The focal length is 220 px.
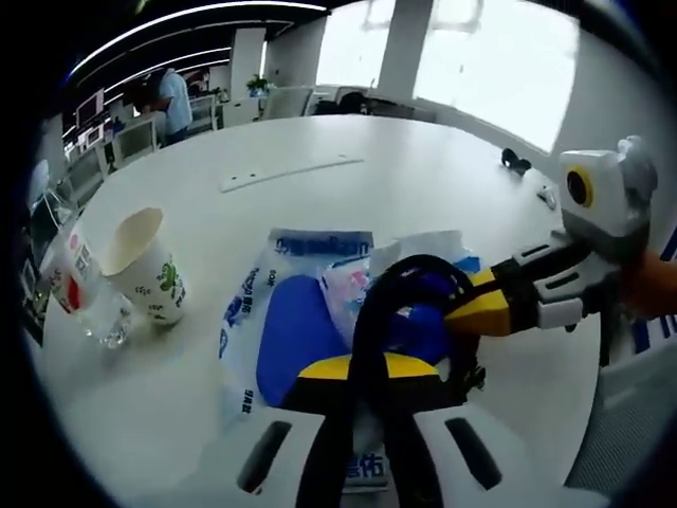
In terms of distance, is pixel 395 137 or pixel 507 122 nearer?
pixel 395 137

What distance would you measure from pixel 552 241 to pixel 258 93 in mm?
3395

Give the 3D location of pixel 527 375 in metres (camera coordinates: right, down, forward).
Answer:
(0.160, 0.109, 0.148)

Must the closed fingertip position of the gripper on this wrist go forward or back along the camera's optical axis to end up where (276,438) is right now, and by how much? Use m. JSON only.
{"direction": "back", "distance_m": 0.077}

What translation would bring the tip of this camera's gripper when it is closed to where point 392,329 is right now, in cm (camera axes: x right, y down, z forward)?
(2.5, -0.3, 2.3)

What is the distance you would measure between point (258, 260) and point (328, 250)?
0.067 metres

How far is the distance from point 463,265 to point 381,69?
3.234 m

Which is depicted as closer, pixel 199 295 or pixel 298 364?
pixel 298 364

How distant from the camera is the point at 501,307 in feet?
0.370

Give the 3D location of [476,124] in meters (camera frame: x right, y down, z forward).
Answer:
(1.184, -1.385, 1.742)

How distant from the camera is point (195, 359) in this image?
12.5 cm

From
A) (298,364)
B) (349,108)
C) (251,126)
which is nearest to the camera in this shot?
(298,364)

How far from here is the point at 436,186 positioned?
1.306ft

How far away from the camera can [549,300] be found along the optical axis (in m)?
0.094

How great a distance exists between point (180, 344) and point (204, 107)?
9.668 feet

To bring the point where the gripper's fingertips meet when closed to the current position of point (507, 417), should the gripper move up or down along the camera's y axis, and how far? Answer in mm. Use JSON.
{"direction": "down", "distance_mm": 79}

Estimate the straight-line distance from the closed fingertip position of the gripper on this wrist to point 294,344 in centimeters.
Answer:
4.7

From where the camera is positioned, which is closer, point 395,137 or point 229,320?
point 229,320

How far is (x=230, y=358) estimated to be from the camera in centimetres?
13.0

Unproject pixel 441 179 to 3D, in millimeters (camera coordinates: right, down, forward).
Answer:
(175, -174, 436)

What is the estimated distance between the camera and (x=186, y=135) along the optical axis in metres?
1.723

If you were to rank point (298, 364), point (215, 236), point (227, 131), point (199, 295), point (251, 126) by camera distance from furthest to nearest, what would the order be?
1. point (251, 126)
2. point (227, 131)
3. point (215, 236)
4. point (199, 295)
5. point (298, 364)

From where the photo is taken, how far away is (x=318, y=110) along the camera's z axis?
2.151 meters

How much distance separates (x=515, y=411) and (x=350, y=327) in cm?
16.4

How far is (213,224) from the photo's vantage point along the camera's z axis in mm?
234

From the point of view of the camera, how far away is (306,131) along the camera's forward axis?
58.7cm

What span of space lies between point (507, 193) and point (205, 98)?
2973 millimetres
